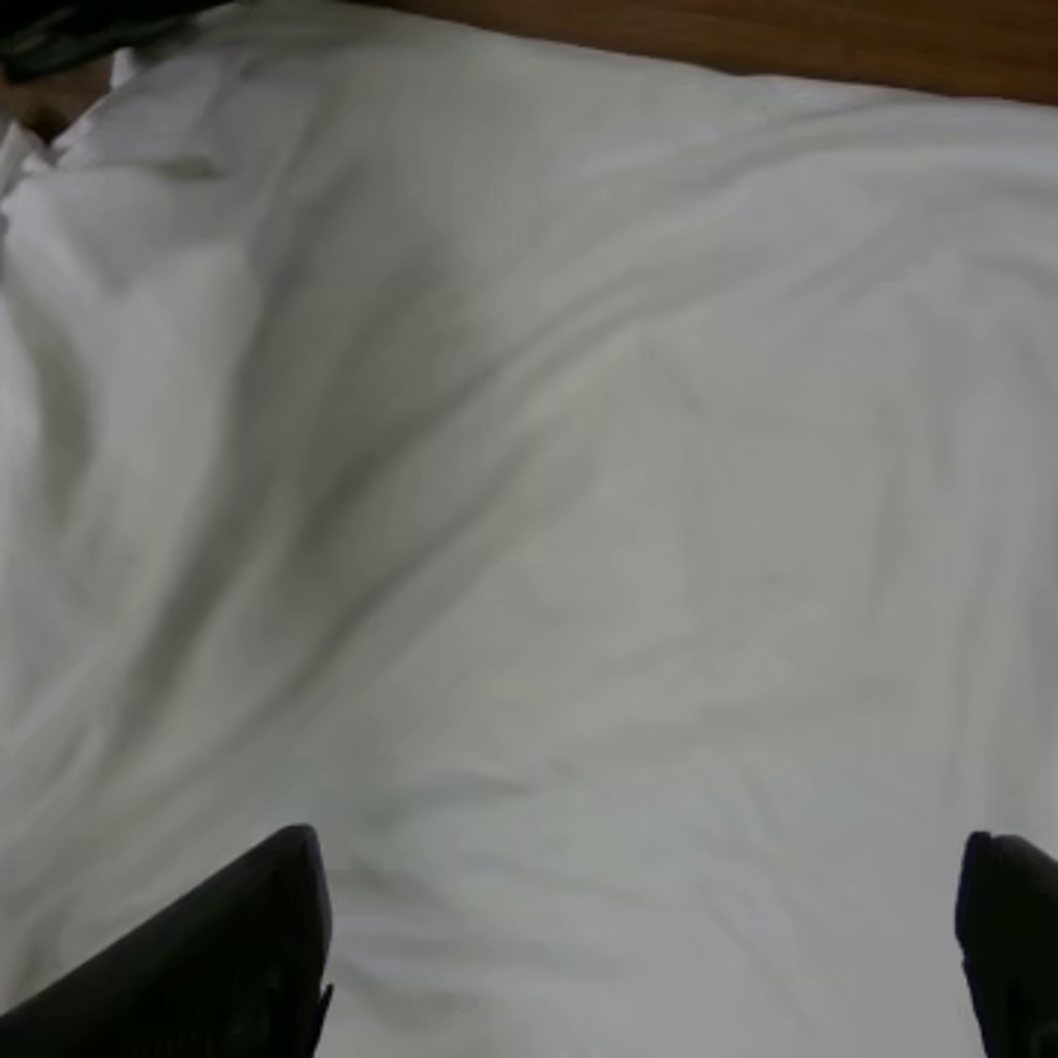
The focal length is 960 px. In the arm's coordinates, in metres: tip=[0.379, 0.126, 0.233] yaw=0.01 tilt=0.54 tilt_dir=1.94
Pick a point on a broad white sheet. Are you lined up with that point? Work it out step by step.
Broad white sheet: at (645, 483)
Going straight down, the gripper lands at: (815, 679)
Offset right in the image ≈ -0.061 m
Offset up in the image ≈ 0.070 m
Image right, in the arm's axes = (cos(yaw), sin(yaw)) = (cos(0.01), sin(0.01)) = (1.000, 0.010)
Image up, in the arm's axes = (-sin(yaw), cos(yaw)) = (-0.010, 1.000)
Move = offset right · image right + offset up · image up = -0.061 · (1.000, 0.010) + 0.070 · (-0.010, 1.000) = (-0.062, 0.069) m
Goal = tip + move = (0.379, 0.126) + (-0.062, 0.069) = (0.317, 0.195) m
Distance to move = √((-0.062)² + 0.069²) = 0.093 m
Lined up (within 0.02 m)? 0.093 ≥ 0.02, so no
